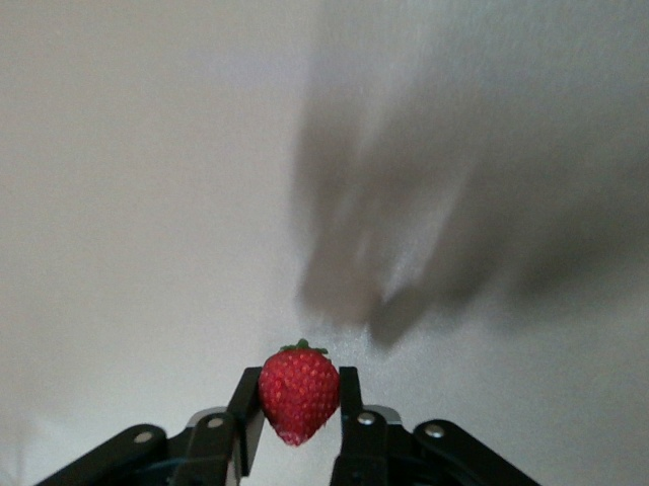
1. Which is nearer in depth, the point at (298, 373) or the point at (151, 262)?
The point at (298, 373).
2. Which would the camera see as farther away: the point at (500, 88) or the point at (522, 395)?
The point at (522, 395).
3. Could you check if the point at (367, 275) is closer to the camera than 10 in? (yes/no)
Yes.
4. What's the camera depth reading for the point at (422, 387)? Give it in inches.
6.8 in.
